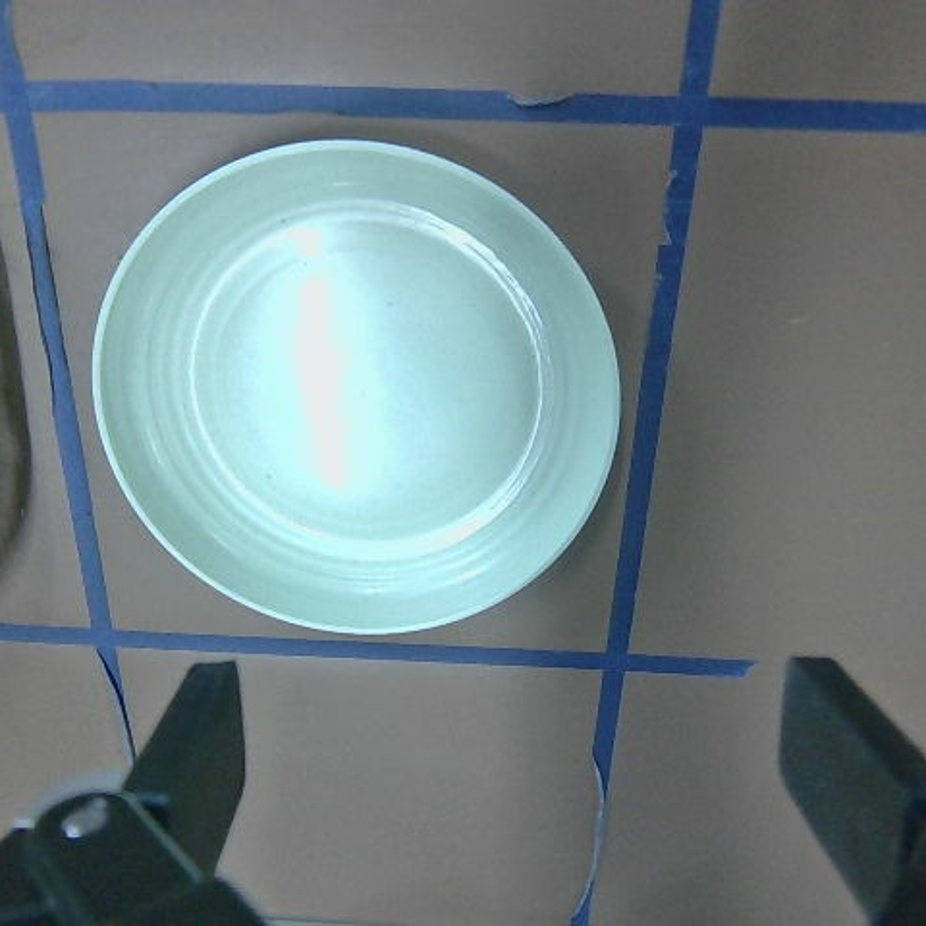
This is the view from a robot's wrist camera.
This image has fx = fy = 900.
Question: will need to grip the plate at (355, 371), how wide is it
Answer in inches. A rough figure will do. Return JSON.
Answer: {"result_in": 8}

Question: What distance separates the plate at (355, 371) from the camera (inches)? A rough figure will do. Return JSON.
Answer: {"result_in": 14}

